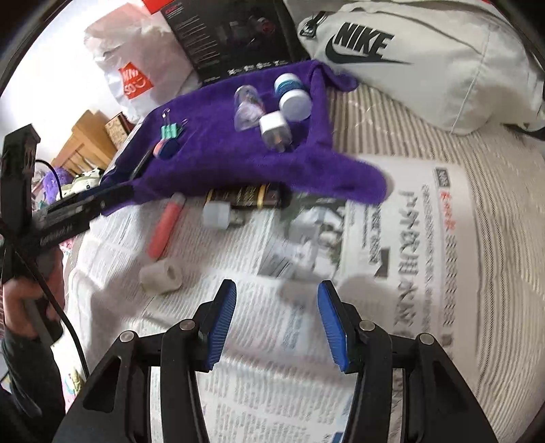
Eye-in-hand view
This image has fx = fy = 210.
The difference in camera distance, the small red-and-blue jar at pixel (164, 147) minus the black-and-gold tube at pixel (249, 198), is 70 mm.
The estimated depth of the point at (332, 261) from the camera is 147 mm.
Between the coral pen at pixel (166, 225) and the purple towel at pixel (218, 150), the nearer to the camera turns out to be the coral pen.
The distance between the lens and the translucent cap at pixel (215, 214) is 174 mm.
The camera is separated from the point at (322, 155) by 140 mm.
